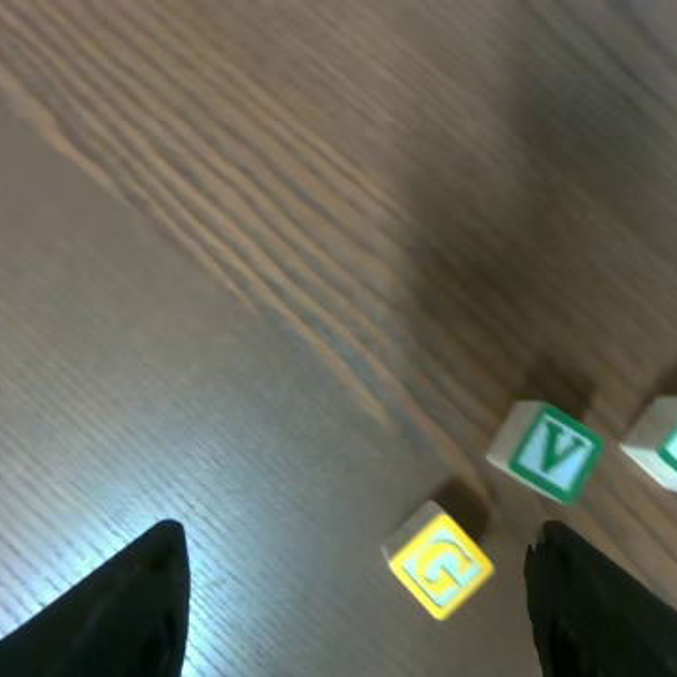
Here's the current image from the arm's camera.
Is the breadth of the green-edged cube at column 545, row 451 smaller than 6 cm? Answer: Yep
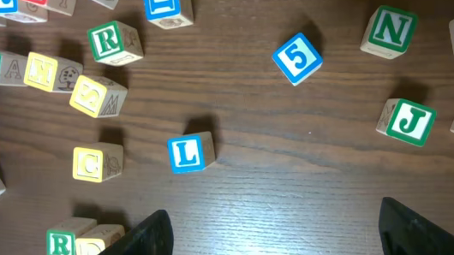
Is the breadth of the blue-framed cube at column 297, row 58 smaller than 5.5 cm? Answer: Yep
